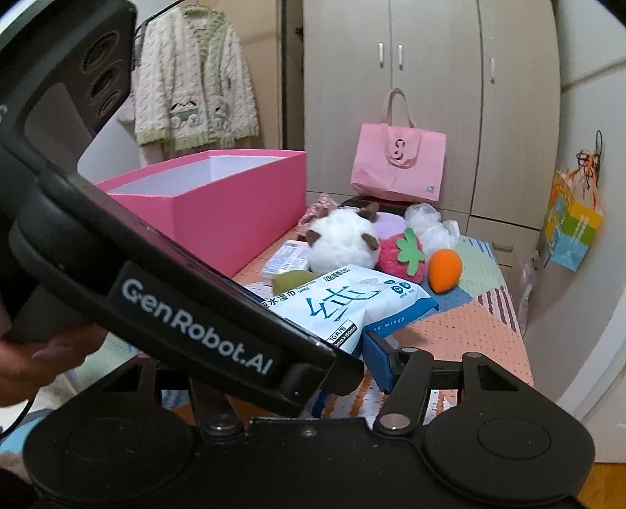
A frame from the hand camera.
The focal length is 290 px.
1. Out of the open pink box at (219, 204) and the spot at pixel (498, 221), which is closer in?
open pink box at (219, 204)
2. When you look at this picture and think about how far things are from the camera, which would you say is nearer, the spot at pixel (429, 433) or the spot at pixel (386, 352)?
spot at pixel (429, 433)
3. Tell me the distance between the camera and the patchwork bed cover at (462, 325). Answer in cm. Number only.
24.1
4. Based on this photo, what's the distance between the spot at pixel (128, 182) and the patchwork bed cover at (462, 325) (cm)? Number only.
45.3
